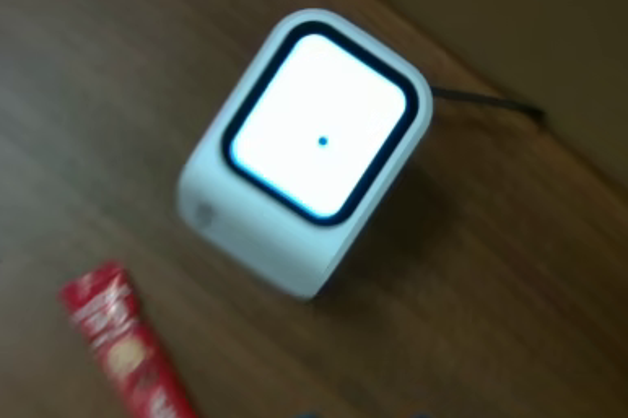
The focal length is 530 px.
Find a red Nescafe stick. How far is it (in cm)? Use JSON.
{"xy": [98, 296], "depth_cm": 27.9}
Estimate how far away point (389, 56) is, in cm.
24.9
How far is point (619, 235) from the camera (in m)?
0.361
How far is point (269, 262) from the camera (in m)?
0.267
